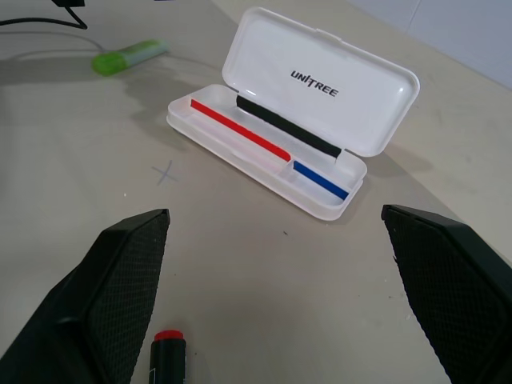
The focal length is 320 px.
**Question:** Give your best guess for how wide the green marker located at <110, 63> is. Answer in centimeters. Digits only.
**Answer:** 2.4

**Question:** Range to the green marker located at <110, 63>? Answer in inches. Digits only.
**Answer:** 14.5

